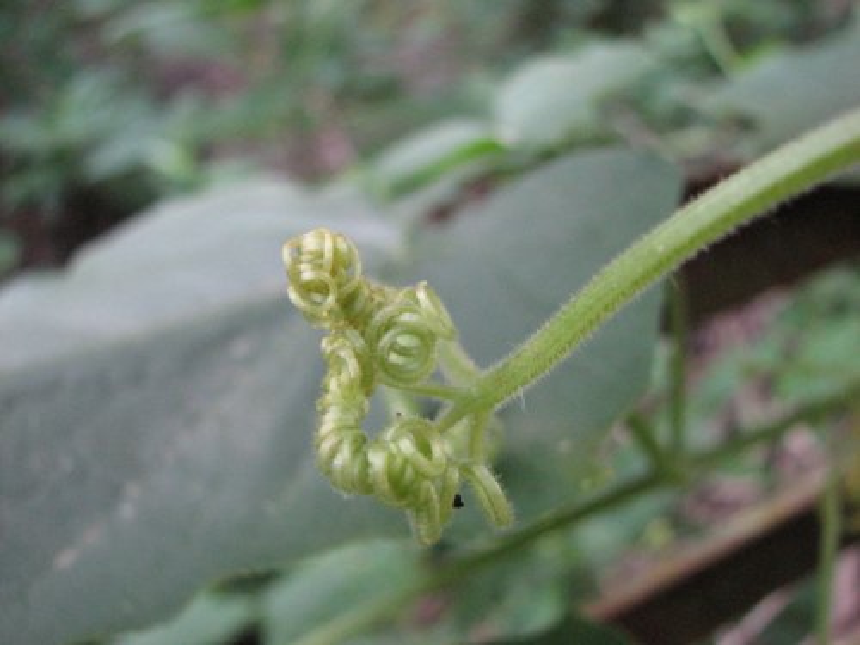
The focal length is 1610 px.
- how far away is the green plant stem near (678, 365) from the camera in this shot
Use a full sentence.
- The green plant stem near (678, 365) lies at roughly 23.3 centimetres from the camera.
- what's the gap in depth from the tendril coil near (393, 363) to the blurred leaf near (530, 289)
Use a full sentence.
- Relative to the camera, the blurred leaf near (530, 289) is deeper than the tendril coil near (393, 363) by 5.7 centimetres.
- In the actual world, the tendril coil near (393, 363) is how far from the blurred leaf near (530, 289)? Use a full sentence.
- The Euclidean distance from the tendril coil near (393, 363) to the blurred leaf near (530, 289) measures 6.0 centimetres.
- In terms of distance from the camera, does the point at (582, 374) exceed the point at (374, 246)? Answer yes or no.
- no
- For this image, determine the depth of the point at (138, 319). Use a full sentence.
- The estimated depth of the point at (138, 319) from the camera is 21.7 centimetres.
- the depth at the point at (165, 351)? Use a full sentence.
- Relative to the camera, the point at (165, 351) sits at a depth of 20.9 centimetres.
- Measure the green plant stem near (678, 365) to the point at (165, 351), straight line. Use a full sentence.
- The vector from the green plant stem near (678, 365) to the point at (165, 351) has a length of 7.4 centimetres.
